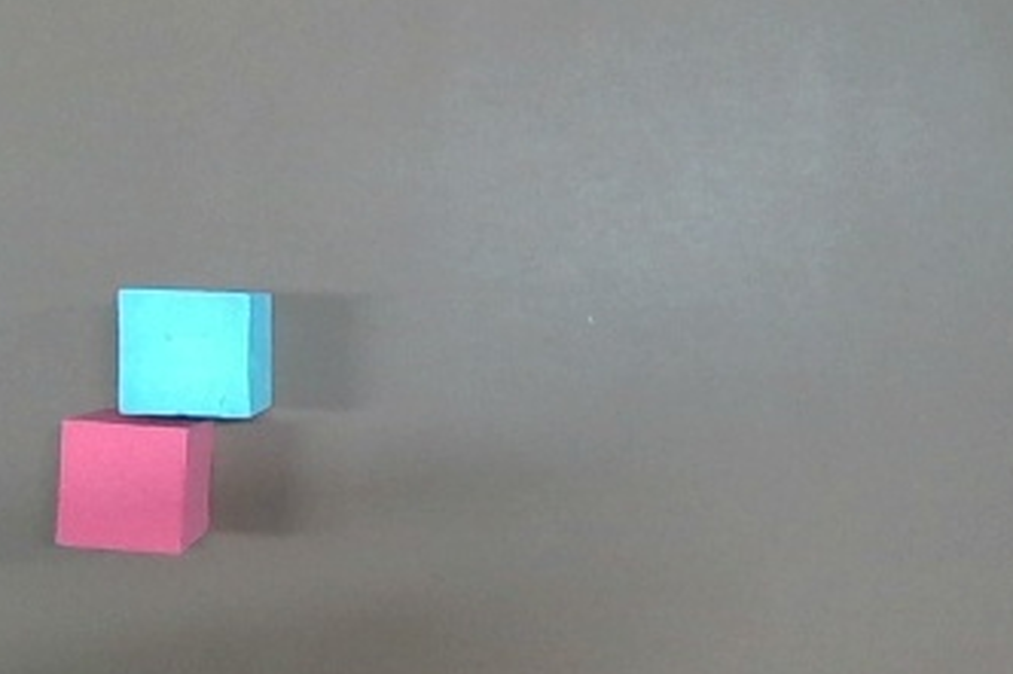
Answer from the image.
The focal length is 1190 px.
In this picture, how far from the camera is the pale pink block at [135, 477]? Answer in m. The depth is 0.551 m.
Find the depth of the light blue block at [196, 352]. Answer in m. The depth is 0.547 m.
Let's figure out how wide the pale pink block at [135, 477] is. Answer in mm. About 68 mm, judging by the image.
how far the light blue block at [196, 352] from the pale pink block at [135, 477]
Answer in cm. Somewhere around 6.6 cm.
